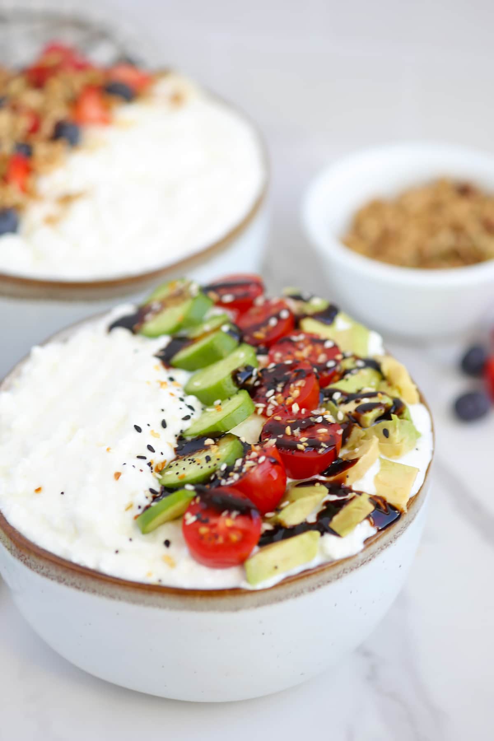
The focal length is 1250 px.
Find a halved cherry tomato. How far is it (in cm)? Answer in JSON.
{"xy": [304, 441], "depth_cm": 40.8}
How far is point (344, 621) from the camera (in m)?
0.40
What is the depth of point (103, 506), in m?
0.40
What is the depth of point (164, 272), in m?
0.54
